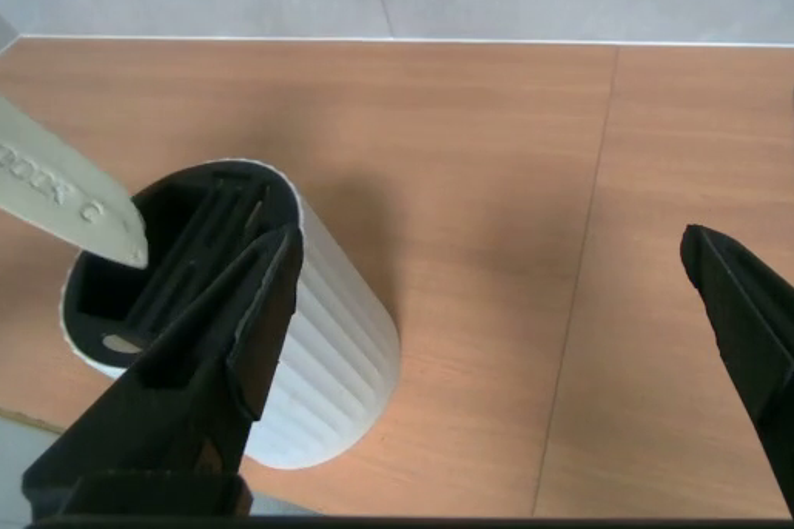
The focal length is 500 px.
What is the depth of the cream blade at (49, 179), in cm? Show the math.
True size ≈ 3.8 cm
Edge pixels: (21, 219), (71, 150)
Size in pixels = √((71 - 21)² + (219 - 150)²) = 85 px
Distance = focal length × true size / size in pixels = 500 × 3.8 / 85 = 22.4 cm
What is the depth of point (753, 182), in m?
0.47
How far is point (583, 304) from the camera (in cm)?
43.5
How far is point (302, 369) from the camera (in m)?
0.30
